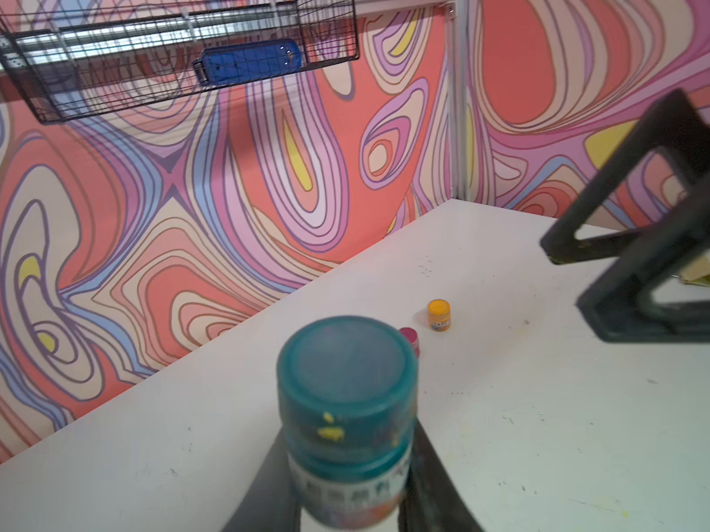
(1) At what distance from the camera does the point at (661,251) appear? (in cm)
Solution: approx. 8.2 cm
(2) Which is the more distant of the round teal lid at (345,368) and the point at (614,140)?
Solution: the point at (614,140)
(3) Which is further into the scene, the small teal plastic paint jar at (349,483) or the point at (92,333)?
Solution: the point at (92,333)
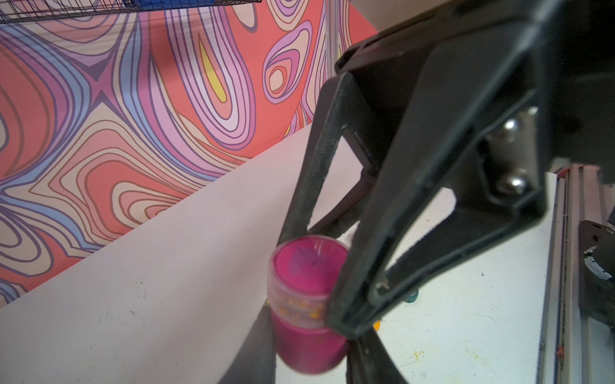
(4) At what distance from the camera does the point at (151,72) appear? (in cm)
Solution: approx. 45.6 cm
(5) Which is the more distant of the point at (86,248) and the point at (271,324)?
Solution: the point at (86,248)
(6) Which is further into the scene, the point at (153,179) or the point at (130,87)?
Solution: the point at (153,179)
